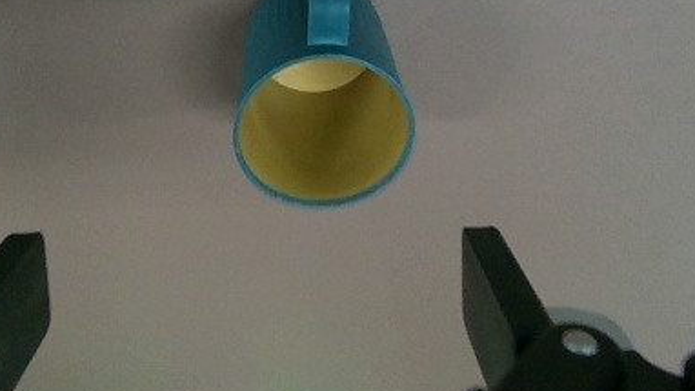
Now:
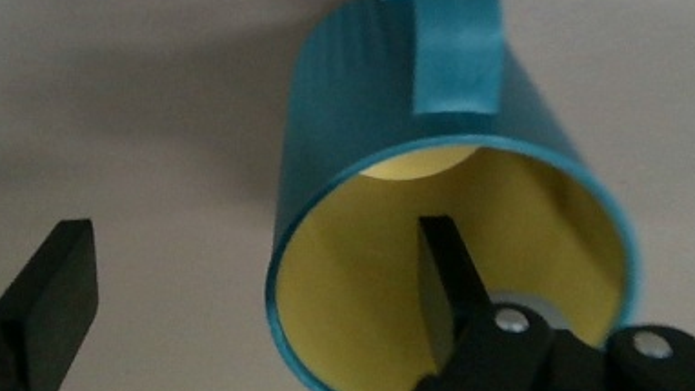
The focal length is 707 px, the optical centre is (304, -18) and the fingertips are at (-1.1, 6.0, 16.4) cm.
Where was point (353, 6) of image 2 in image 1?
out of view
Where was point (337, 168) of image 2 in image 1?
[267, 70]
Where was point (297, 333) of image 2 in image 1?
[242, 150]
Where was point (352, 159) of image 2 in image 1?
[274, 65]
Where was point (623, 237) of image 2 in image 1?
[409, 114]
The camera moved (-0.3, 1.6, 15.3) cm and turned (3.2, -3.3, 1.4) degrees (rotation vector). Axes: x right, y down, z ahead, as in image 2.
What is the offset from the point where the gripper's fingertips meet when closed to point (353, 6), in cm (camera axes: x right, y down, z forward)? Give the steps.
In image 1: out of view, so can't triangulate
Depth ≈ 21.7 cm
Right of the camera = (x - centre x) × depth / focal length = (353 - 304) × 21.7 / 707 = 1.5 cm
Down from the camera = (y - centre y) × depth / focal length = (6 - (-18)) × 21.7 / 707 = 0.7 cm
From the fingertips = (right, down, depth) - fingertips = (1.5, 0.7, 21.7) - (-1.1, 6.0, 16.4) = (2.6, -5.3, 5.3) cm
Between the fingers? no
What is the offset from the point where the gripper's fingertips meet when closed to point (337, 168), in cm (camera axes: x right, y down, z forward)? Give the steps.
In image 1: (267, 70)
Lens distortion: small
Without the rotation = (267, 70) rotated by (-3.2, 3.3, -1.4) degrees = (310, 111)
Shift in y = 111 - 168 = -57 px
Pixels from centre = 111 - (-18) = 129 px
Depth = (focal length × move down - pixels from centre × move ahead) / shift = (707 × 1.6 - 129 × 15.3) / (-57) = (1131.2 - 1973.7) / (-57) = -842.5 / (-57) = 14.8 cm
Right of the camera = (x - centre x) × depth / focal length = (337 - 304) × 14.8 / 707 = 0.7 cm
Down from the camera = (y - centre y) × depth / focal length = (168 - (-18)) × 14.8 / 707 = 3.9 cm
From the fingertips = (right, down, depth) - fingertips = (0.7, 3.9, 14.8) - (-1.1, 6.0, 16.4) = (1.8, -2.1, -1.6) cm
Between the fingers? no
